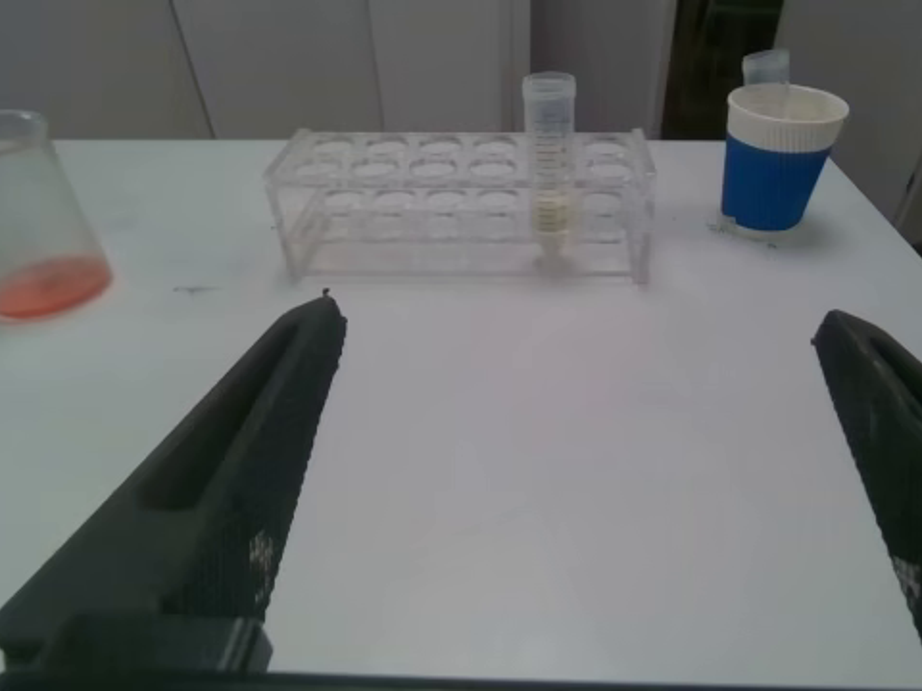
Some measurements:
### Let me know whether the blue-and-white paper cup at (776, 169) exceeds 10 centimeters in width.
no

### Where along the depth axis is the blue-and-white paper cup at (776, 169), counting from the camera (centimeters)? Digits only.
41.7

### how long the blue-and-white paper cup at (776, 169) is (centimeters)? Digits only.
10.1

